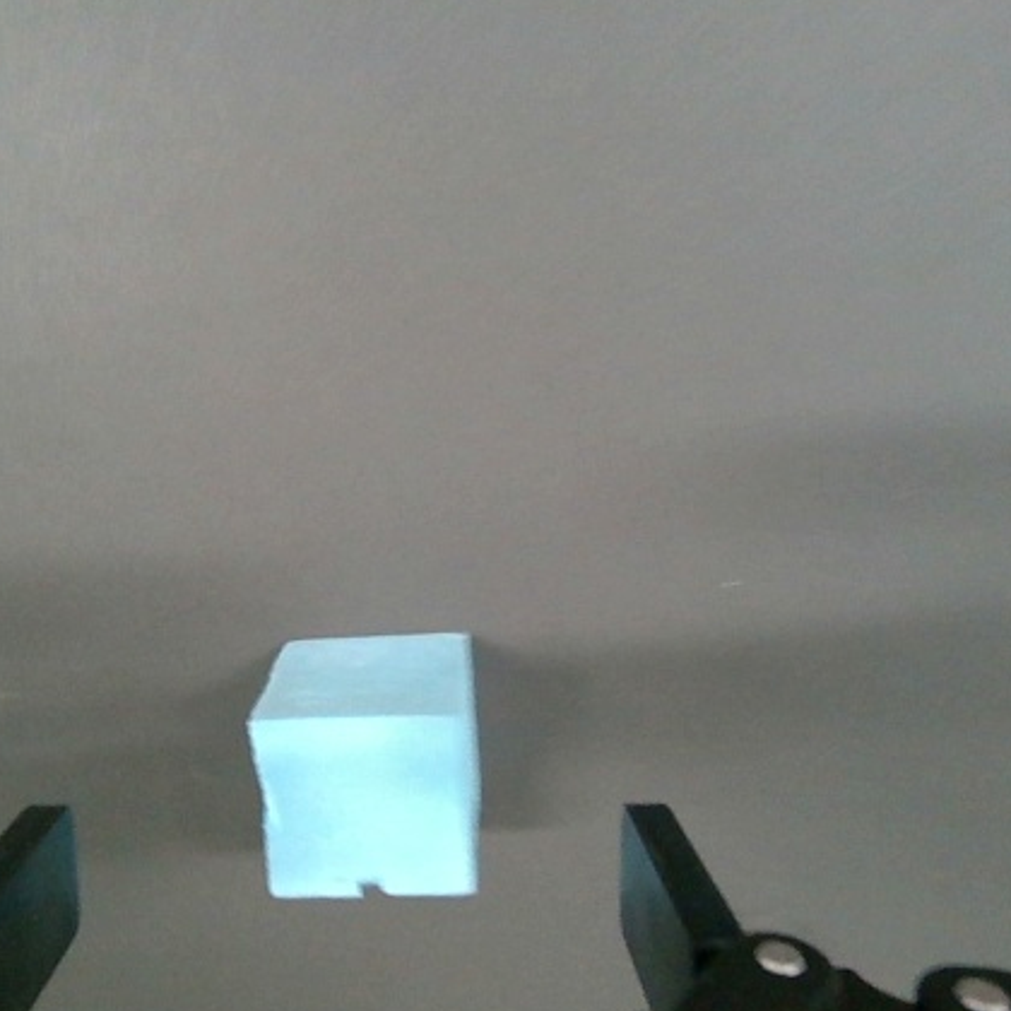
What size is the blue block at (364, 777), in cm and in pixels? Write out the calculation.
Physical size: about 7.7 cm
Opposite edges: (358, 639), (370, 889)
Size in pixels = sqrt((370 - 358)^2 + (889 - 639)^2) = 250 px
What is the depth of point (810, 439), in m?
0.291
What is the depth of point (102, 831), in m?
0.339
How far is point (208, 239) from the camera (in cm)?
28.6
